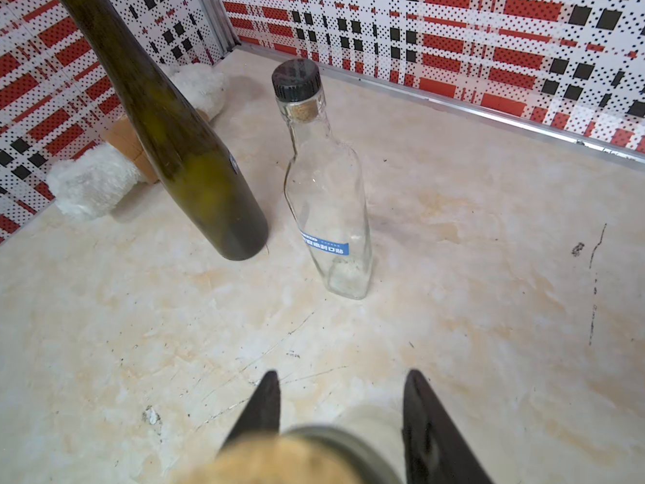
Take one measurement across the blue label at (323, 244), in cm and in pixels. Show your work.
Real size ~ 4.3 cm
Edges: (303, 239), (349, 251)
Size in pixels = sqrt((349 - 303)**2 + (251 - 239)**2) = 48 px
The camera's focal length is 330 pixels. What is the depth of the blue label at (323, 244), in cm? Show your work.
Depth = focal length * real size / size in pixels = 330 * 4.3 / 48 = 29.6 cm
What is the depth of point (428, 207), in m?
0.444
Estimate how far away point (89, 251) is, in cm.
49.7
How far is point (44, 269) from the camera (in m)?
0.494
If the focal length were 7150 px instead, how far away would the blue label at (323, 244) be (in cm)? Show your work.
Depth = focal length * real size / size in pixels = 7150 * 4.3 / 48 = 640.5 cm
